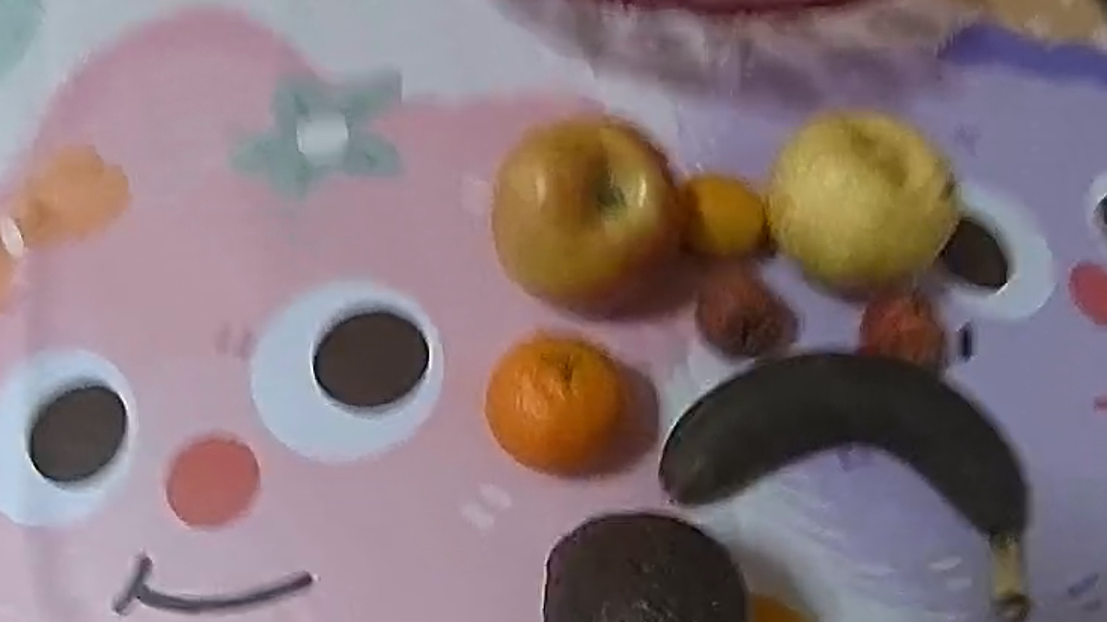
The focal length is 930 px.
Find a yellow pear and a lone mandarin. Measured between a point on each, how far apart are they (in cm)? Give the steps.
Yellow pear: pixel (863, 201), depth: about 28.6 cm
Lone mandarin: pixel (558, 404), depth: about 27.8 cm
Gap across the image: about 12.2 cm
Depth gap = 28.6 - 27.8 = 0.8 cm
Distance = sqrt(gap across the image^2 + depth gap^2) = sqrt(12.2^2 + 0.8^2) = 12.2 cm
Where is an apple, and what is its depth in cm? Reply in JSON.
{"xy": [588, 208], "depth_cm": 28.6}
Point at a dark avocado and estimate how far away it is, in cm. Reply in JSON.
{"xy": [648, 618], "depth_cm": 22.9}
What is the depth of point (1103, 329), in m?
0.338
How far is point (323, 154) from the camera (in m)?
0.351
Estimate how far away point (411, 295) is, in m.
0.329
